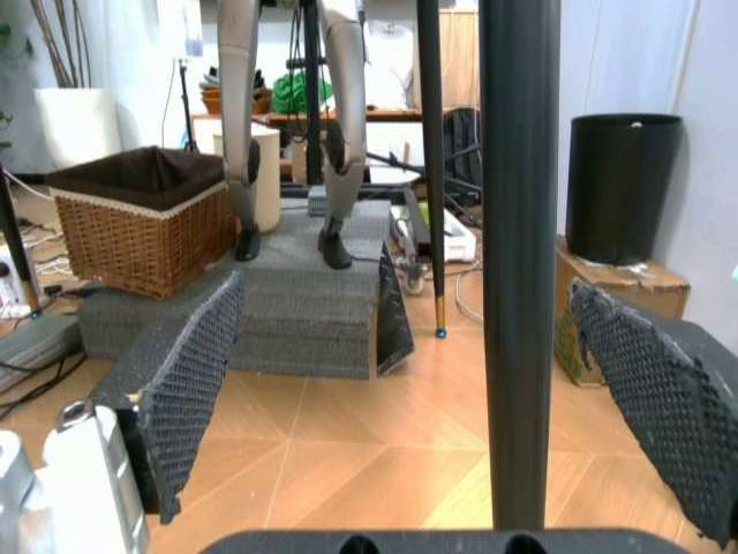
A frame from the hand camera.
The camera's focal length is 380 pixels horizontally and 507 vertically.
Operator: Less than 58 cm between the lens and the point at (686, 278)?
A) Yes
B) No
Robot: B) No
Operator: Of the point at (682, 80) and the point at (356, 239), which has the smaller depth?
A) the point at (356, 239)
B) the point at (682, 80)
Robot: B) the point at (682, 80)
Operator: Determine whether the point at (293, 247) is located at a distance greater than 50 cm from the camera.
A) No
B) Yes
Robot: B) Yes
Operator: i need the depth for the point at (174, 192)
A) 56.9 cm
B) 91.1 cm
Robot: B) 91.1 cm
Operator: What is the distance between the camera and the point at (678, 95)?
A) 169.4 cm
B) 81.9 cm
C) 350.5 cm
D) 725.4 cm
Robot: B) 81.9 cm
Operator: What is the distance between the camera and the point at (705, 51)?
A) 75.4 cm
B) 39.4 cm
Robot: A) 75.4 cm
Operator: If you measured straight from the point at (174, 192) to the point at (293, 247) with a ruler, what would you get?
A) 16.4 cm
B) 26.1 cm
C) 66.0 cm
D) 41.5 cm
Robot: D) 41.5 cm
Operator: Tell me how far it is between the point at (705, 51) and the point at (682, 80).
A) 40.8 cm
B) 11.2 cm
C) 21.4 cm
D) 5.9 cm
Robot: D) 5.9 cm
